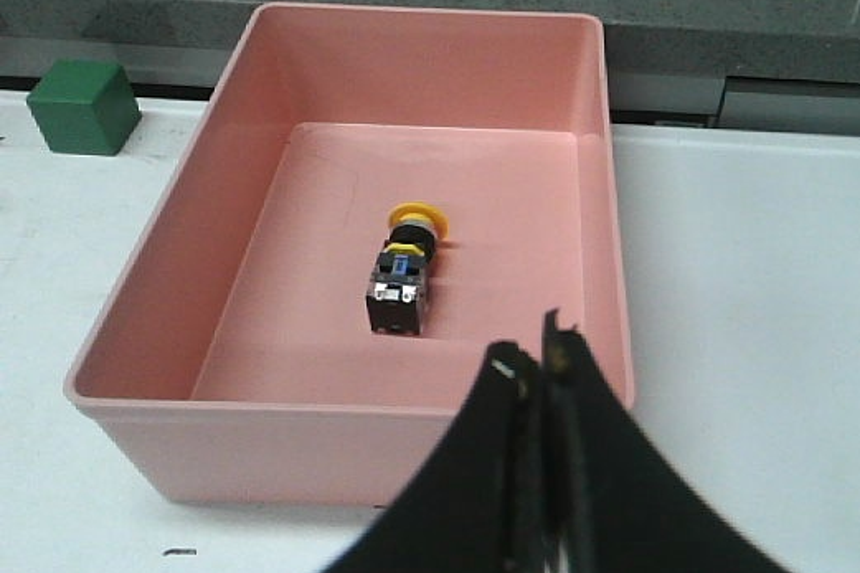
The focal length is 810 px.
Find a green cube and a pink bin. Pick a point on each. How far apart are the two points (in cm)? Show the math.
Green cube: pixel (83, 106), depth ~ 56.3 cm
Pink bin: pixel (233, 367), depth ~ 46.2 cm
Gap across the image ~ 20.9 cm
Depth gap = 56.3 - 46.2 = 10.1 cm
Distance = sqrt(gap across the image**2 + depth gap**2) = sqrt(20.9**2 + 10.1**2) = 23.2 cm
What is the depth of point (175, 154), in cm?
59.7
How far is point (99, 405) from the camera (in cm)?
33.4
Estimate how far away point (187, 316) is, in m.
0.44
